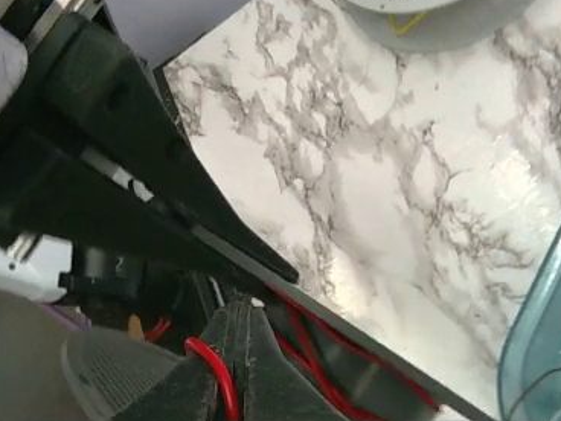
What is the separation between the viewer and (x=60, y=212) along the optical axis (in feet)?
0.48

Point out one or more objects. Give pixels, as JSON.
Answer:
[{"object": "single red wire", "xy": [223, 379]}]

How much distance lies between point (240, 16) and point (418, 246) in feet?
1.10

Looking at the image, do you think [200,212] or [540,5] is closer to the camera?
[200,212]

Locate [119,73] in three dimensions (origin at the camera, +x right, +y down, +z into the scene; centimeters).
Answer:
(-3.8, -3.2, 14.0)

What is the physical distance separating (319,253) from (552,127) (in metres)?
0.22

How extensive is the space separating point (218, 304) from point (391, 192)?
19.8cm

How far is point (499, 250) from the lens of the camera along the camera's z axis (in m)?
0.47

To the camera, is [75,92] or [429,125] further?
[429,125]

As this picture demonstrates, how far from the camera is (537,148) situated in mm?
475

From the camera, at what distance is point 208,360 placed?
10.2cm

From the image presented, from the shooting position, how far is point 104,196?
156 mm

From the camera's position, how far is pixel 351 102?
56.7cm

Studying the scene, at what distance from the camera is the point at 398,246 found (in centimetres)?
50.5

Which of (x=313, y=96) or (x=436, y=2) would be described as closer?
(x=436, y=2)

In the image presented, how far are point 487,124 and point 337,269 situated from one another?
173 millimetres

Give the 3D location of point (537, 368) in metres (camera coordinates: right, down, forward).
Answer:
(0.156, 0.096, 0.361)

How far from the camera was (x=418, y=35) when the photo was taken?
0.55 m
